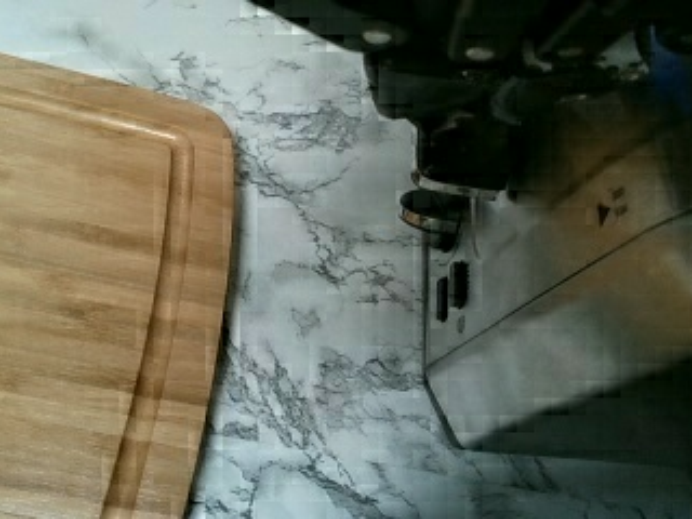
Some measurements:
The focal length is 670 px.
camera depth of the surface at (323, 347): 27.3 cm.
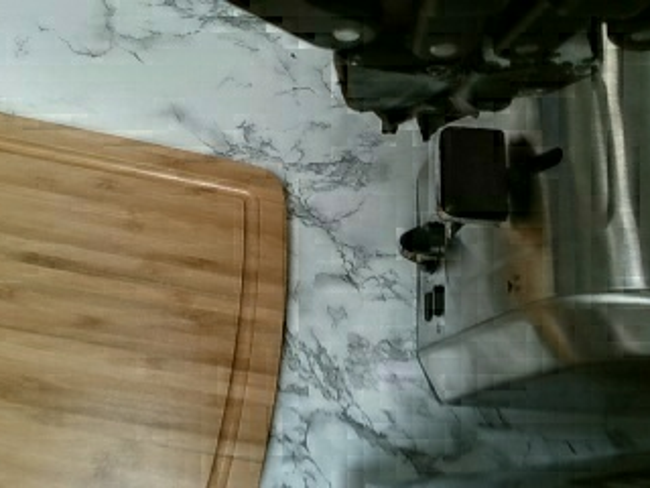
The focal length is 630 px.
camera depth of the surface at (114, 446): 32.5 cm.
